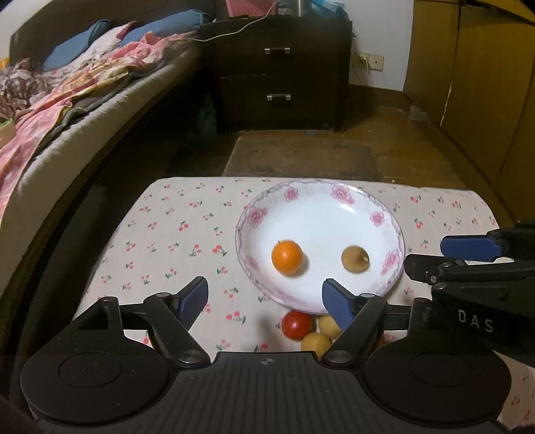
**Question:** narrower than 18 millimetres, the brown longan-like fruit at <355, 259>?
**Answer:** no

**Question:** What's nearer the camera in this picture, the red tomato at <297, 324> or the floral plate at <391, 230>?
**Answer:** the red tomato

**Question:** How far does the floral plate at <391, 230> sit from the red tomato at <297, 324>? A rough figure will do. Don't use digits.
**Answer:** one hundred fifty-four millimetres

